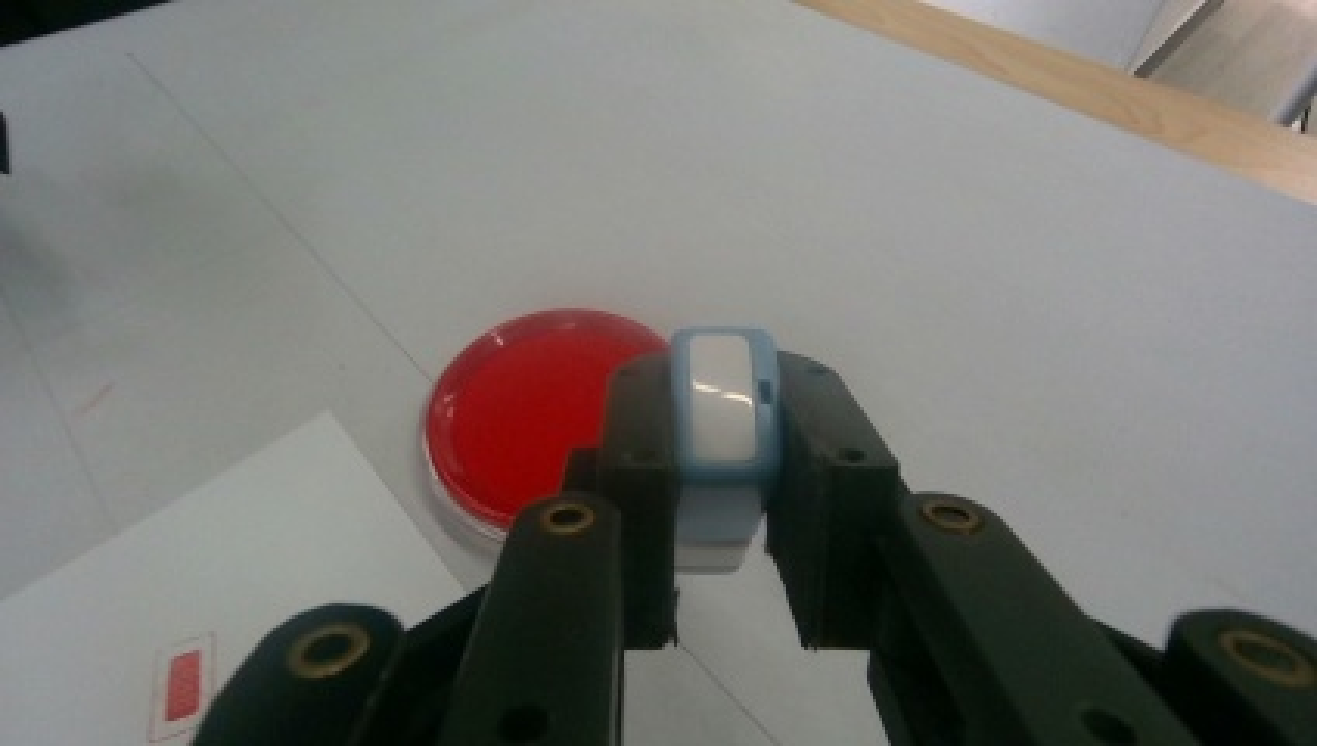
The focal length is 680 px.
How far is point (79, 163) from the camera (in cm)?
29.5
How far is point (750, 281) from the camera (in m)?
0.24
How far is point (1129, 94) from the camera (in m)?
0.36
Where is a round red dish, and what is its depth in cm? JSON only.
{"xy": [514, 411], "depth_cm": 19.3}
